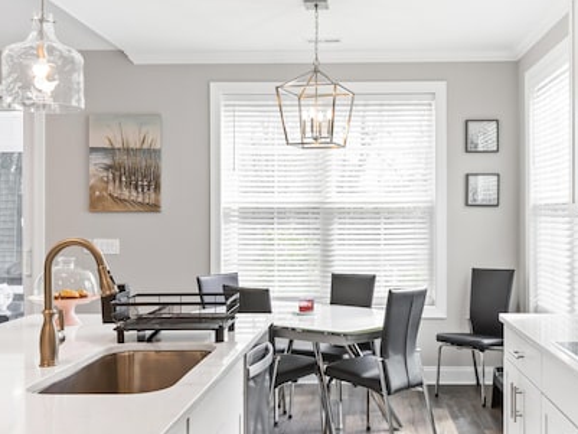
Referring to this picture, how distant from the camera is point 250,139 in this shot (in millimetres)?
5248

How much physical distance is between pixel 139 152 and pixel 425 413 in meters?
2.96

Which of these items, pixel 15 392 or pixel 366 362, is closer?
pixel 15 392

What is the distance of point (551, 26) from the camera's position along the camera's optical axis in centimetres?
402

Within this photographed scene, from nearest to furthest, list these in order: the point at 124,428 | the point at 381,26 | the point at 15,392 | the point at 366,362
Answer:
the point at 124,428
the point at 15,392
the point at 366,362
the point at 381,26

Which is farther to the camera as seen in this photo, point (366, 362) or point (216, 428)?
point (366, 362)

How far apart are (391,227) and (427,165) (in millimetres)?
575

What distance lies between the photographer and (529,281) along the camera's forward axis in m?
4.64

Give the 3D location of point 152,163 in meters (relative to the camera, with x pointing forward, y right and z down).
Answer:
(5.24, -1.07, -0.42)

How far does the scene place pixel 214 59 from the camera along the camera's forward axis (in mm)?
5172

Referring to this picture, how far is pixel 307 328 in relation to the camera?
11.5 feet

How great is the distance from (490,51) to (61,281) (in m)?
3.63

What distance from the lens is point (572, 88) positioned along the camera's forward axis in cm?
277

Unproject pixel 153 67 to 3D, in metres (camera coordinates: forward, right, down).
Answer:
(5.26, -1.07, -1.19)

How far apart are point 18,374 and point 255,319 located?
113 cm

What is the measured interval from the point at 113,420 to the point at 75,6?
3329mm

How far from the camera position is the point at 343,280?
4717 millimetres

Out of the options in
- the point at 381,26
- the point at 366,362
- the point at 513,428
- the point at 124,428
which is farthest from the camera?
the point at 381,26

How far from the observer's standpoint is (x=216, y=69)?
522cm

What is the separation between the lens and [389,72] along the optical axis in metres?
5.06

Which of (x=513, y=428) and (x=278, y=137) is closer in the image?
(x=513, y=428)

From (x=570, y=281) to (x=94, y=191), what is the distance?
11.9ft

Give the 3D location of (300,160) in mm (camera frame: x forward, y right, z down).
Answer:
(5213, 98, -453)
